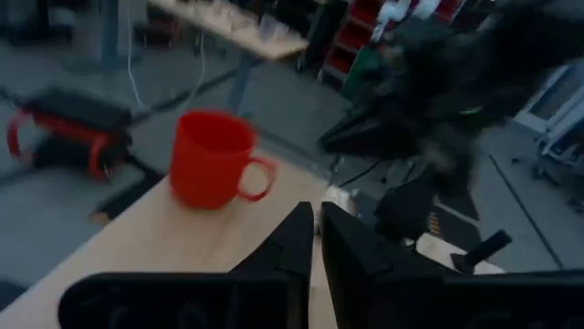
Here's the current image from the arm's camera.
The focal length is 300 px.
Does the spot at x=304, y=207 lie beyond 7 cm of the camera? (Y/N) Y
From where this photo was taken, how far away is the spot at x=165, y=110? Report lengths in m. 2.230
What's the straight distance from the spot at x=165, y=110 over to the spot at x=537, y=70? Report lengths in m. 2.342
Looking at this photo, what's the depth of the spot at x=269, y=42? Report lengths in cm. 183.4
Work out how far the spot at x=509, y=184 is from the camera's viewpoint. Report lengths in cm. 326.5
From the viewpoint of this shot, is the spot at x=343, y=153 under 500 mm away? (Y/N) Y
